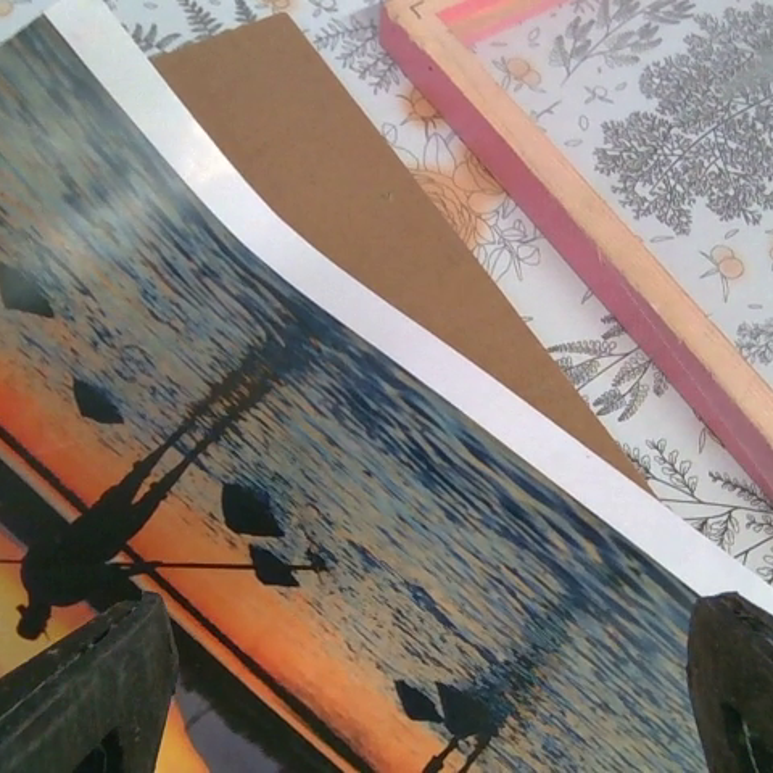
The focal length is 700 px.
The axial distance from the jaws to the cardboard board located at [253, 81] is 9 in.
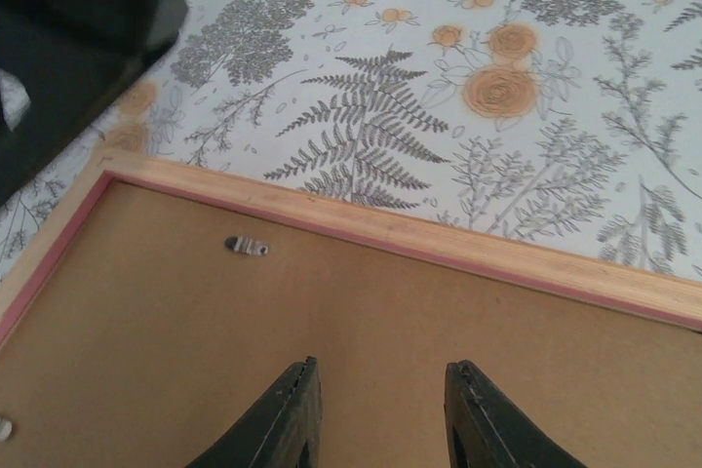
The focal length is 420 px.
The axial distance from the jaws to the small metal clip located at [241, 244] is 5 in.
